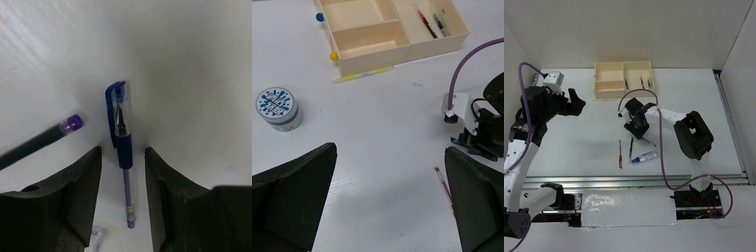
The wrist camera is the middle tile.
Could you tell me the width of the round blue-and-white cylinder at pixel (278, 108)? Use cm. Round it. Spell it out.
Six centimetres
What is the real-world size of the round blue-and-white cylinder at pixel (278, 108) at its longest? Use cm. Round it. Spell it out.
Nine centimetres
Which has more distance from the camera: the thin yellowish stick at pixel (363, 75) or the round blue-and-white cylinder at pixel (278, 108)?
The thin yellowish stick
How much distance lies between the thin yellowish stick at pixel (363, 75) and the round blue-and-white cylinder at pixel (278, 108), point to point? Use cm. Round it. Spell it out.
Twenty centimetres
